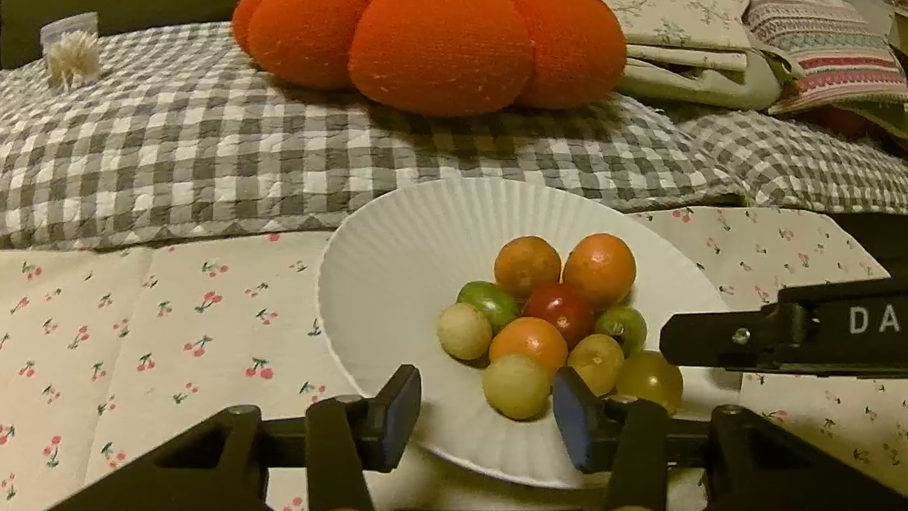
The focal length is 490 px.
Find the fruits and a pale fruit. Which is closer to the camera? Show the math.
Fruits: at (544, 329), depth ≈ 21.1 cm
Pale fruit: at (517, 386), depth ≈ 18.8 cm
Compare the depths: 18.8 < 21.1
Answer: pale fruit
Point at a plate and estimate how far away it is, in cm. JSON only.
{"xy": [389, 254], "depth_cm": 24.7}
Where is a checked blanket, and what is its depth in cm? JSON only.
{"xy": [166, 149], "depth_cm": 27.4}
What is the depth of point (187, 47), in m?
0.49
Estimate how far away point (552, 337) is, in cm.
21.0
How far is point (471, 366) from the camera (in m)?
0.22
